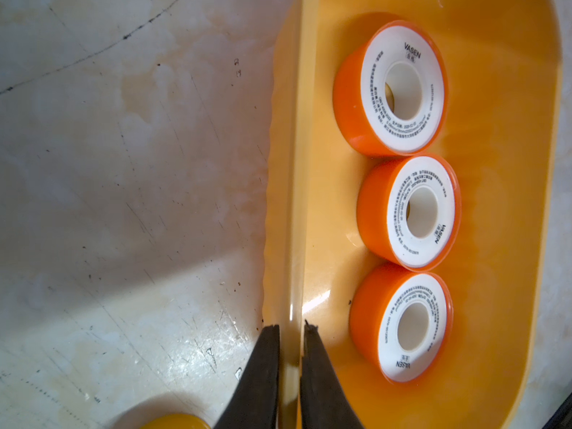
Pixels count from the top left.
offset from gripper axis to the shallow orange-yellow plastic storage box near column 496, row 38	right: 5.1 inches / up: 4.2 inches
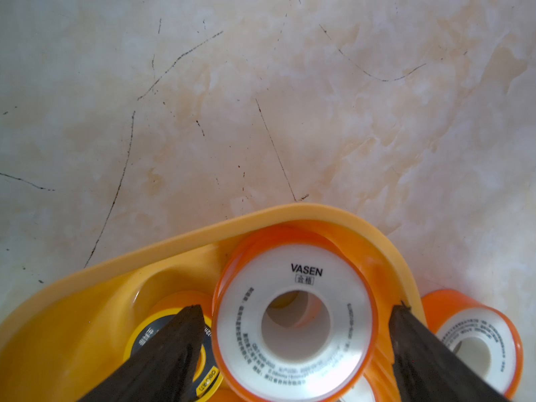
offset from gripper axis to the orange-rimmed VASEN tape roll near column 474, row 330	right: 4.5 inches / down: 1.8 inches
